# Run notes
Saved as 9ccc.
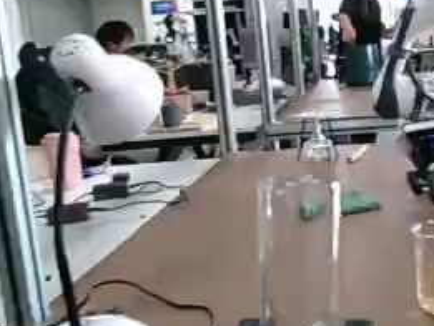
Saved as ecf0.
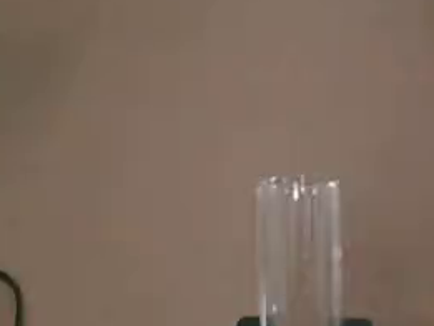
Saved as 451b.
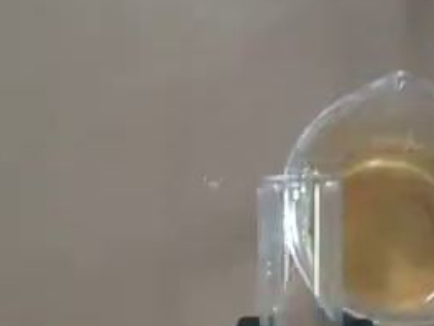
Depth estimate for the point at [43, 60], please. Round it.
13in

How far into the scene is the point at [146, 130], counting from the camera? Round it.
13in

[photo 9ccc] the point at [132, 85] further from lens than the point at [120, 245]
no

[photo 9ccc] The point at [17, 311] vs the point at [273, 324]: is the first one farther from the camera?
yes

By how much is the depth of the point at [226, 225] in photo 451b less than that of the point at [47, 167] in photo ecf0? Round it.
7in

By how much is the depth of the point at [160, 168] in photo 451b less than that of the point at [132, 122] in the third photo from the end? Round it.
18in

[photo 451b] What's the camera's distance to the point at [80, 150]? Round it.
13in

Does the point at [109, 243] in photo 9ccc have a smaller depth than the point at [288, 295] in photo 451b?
no

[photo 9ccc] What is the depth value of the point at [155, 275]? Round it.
40in

